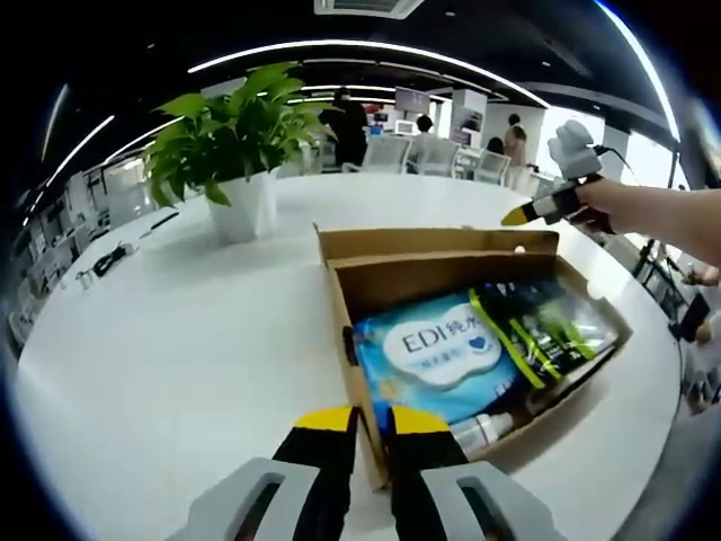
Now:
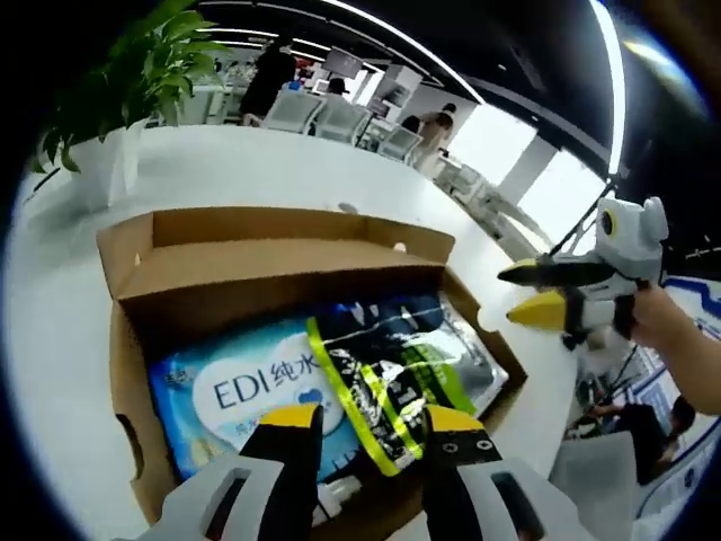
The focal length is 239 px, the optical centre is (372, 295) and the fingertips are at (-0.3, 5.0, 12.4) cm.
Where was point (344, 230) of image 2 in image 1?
[473, 242]
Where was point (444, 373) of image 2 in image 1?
[569, 328]
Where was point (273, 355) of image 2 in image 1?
[445, 316]
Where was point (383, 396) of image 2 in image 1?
[530, 339]
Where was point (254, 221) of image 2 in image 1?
[404, 238]
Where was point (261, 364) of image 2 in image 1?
[438, 322]
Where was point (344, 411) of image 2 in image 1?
[502, 350]
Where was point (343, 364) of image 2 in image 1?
[498, 320]
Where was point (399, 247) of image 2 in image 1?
[519, 249]
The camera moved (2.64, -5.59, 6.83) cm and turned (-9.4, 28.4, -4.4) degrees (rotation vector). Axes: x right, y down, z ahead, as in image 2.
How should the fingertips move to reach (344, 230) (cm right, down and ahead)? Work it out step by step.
Same point in image 1: (473, 242)
Lens distortion: small
With the camera's turn undone = (473, 242) rotated by (9.4, -28.4, 4.4) degrees = (356, 208)
Disparity in y = 208 - 230 = -22 px
Pixels from centre = 208 - 295 = -87 px
Depth = (focal length · move down - pixels from centre · move ahead) / disparity = (239 · (-5.59) - (-87) · 6.83) / (-22) = (-1336.01 - (-594.21)) / (-22) = -741.8 / (-22) = 33.7 cm
Right of the camera ≈ -4.1 cm
Down from the camera ≈ -9.5 cm
From the fingertips = (right, down, depth) - fingertips = (-4.1, -9.5, 33.7) - (-0.3, 5.0, 12.4) = (-3.8, -14.5, 21.3) cm
Between the fingers? no
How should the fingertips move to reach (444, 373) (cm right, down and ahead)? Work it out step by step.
Same point in image 1: (569, 328)
Lens distortion: too large to triangulate
Estimated depth ≈ 17.8 cm
Right of the camera ≈ 5.8 cm
Down from the camera ≈ 6.2 cm
From the fingertips = (right, down, depth) - fingertips = (5.8, 6.2, 17.8) - (-0.3, 5.0, 12.4) = (6.1, 1.2, 5.4) cm
Between the fingers? no
